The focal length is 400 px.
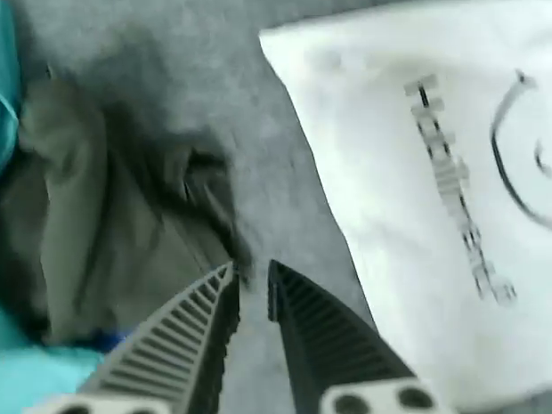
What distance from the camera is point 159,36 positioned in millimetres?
227

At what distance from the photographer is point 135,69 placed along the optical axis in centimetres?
23.2

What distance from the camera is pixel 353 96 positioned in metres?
0.229

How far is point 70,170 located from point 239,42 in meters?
0.112

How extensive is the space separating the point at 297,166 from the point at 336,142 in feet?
0.088

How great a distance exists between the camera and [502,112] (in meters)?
0.226

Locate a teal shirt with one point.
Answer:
(4, 82)

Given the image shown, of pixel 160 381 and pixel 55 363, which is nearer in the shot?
pixel 160 381

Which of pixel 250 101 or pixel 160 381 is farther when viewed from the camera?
pixel 250 101

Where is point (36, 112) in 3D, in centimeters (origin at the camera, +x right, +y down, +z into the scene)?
(-12.2, -4.8, 20.6)

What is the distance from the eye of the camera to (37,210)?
0.742 feet

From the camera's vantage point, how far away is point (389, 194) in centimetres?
23.5

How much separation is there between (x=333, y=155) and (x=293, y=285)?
12.6cm

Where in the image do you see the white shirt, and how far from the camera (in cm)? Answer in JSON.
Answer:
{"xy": [436, 172], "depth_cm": 23.4}

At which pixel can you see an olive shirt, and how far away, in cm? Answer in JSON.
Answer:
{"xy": [88, 225], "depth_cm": 20.2}

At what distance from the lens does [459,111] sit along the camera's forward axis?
0.748 ft

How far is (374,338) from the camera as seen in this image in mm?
96

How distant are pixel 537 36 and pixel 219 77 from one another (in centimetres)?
17.0

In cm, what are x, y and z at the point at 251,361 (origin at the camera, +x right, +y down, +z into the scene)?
(-1.5, 9.3, 24.3)

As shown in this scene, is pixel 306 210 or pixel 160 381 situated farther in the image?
pixel 306 210
